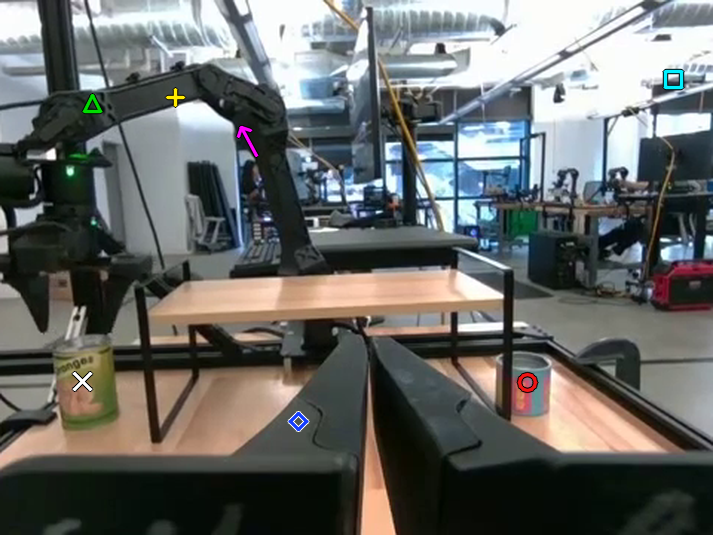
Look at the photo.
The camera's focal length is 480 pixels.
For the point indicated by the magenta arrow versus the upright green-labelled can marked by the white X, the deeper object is the point indicated by the magenta arrow.
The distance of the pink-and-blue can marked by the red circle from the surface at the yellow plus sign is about 0.55 meters.
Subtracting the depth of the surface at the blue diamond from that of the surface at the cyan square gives 5.35 meters.
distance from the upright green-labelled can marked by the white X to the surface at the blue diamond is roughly 0.59 meters
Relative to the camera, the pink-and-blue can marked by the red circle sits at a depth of 0.57 meters.
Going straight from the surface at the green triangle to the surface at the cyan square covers 6.41 meters.
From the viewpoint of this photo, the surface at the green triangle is 0.53 meters away.
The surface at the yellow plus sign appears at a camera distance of 0.60 meters.
